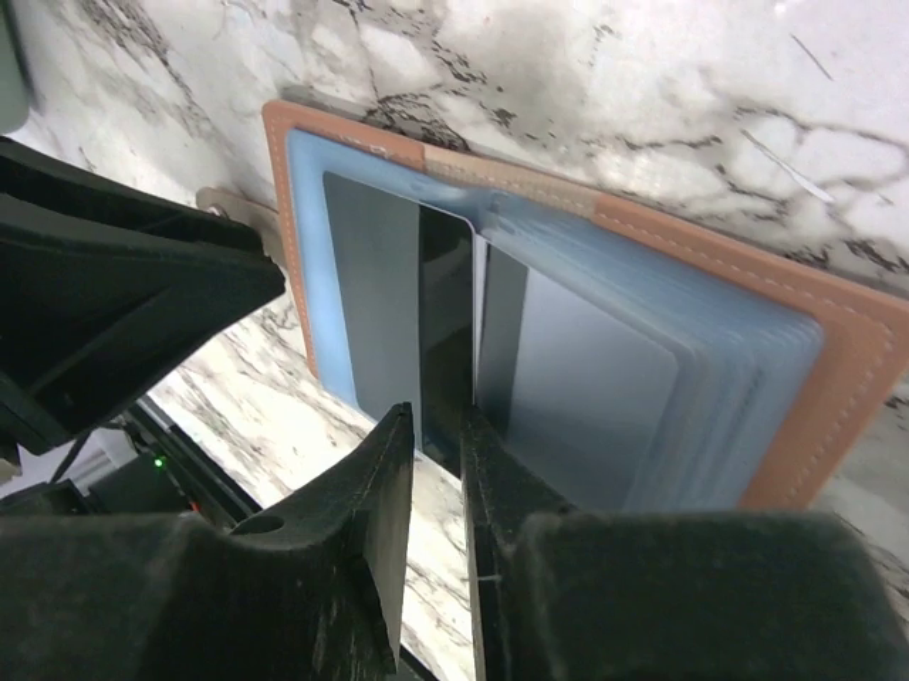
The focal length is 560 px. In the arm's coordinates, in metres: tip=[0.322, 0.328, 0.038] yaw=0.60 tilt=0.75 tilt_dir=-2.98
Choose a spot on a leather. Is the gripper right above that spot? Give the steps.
Leather: pixel (862, 361)
Spot straight below the gripper: (451, 406)
Error right in the image ≈ 0.082 m
Error up in the image ≈ 0.044 m
Image right, in the arm's axes = (cos(yaw), sin(yaw)) = (cos(0.60), sin(0.60)) = (0.825, 0.565)
Image up, in the arm's axes = (-sin(yaw), cos(yaw)) = (-0.565, 0.825)
Move = error right · image right + error up · image up = 0.082 · (0.825, 0.565) + 0.044 · (-0.565, 0.825) = (0.043, 0.083) m
Target = tip + move = (0.322, 0.328) + (0.043, 0.083) = (0.365, 0.411) m
Distance to move = √(0.043² + 0.083²) = 0.093 m
Lined up (within 0.02 m)? 0.093 ≥ 0.02, so no
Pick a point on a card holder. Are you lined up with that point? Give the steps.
Card holder: pixel (787, 351)
Spot straight below the gripper: (451, 406)
Error right in the image ≈ 0.072 m
Error up in the image ≈ 0.047 m
Image right, in the arm's axes = (cos(yaw), sin(yaw)) = (cos(0.60), sin(0.60)) = (0.825, 0.565)
Image up, in the arm's axes = (-sin(yaw), cos(yaw)) = (-0.565, 0.825)
Move = error right · image right + error up · image up = 0.072 · (0.825, 0.565) + 0.047 · (-0.565, 0.825) = (0.033, 0.079) m
Target = tip + move = (0.322, 0.328) + (0.033, 0.079) = (0.355, 0.407) m
Distance to move = √(0.033² + 0.079²) = 0.086 m
Lined up (within 0.02 m)? 0.086 ≥ 0.02, so no
